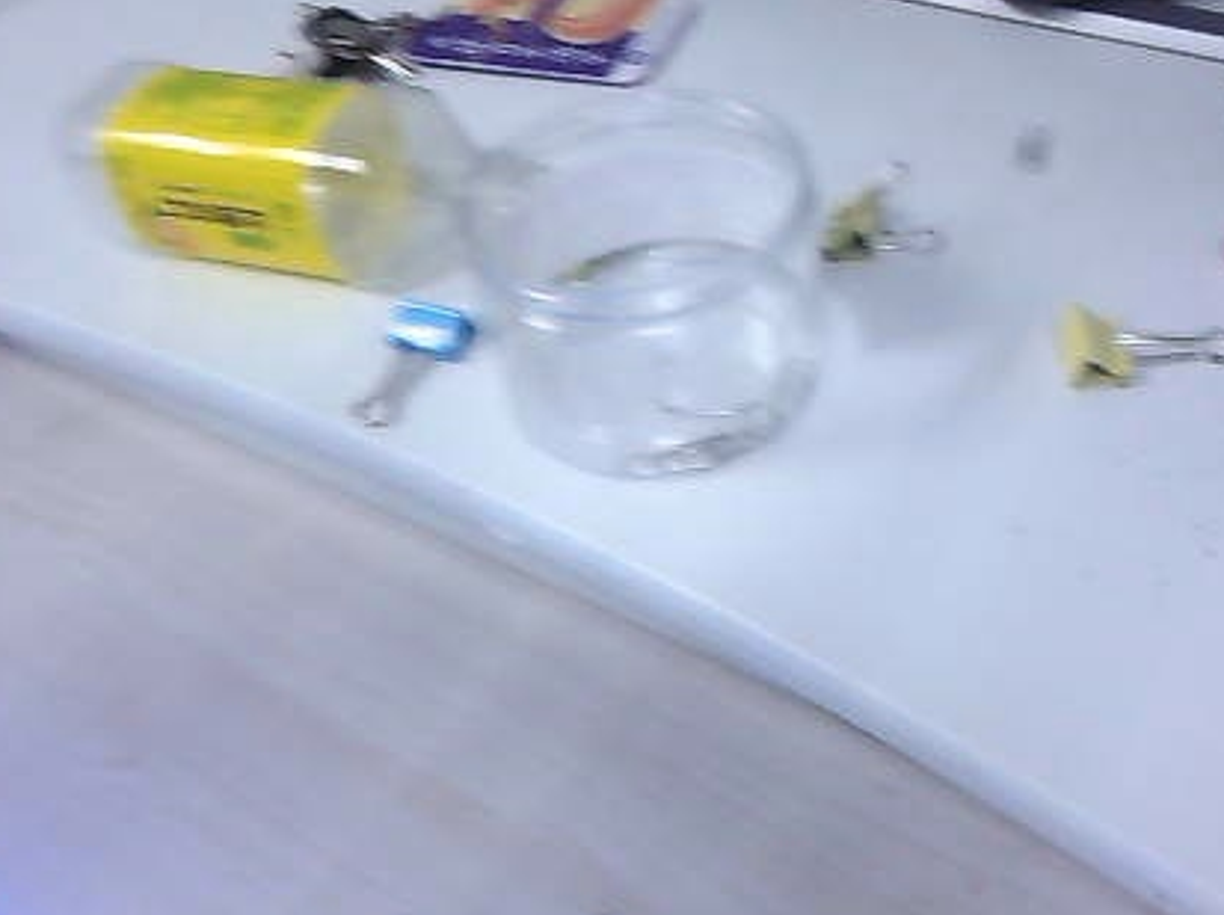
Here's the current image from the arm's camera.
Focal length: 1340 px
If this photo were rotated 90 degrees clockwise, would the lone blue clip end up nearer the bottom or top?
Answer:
Top.
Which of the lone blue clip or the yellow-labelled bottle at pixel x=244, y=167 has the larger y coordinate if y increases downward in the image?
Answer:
The lone blue clip.
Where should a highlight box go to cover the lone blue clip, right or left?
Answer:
Left.
